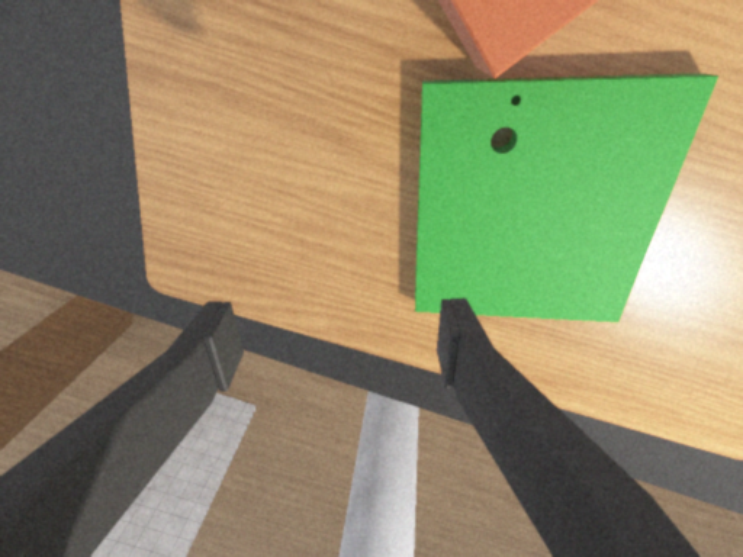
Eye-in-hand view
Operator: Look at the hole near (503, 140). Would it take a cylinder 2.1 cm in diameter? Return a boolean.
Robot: False
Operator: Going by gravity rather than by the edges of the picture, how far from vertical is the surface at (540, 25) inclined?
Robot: Approximately 90 deg
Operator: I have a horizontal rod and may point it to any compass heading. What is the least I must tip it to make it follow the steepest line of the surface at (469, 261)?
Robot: Approximately 0 deg
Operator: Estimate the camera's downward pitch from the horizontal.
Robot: Approximately 57 deg
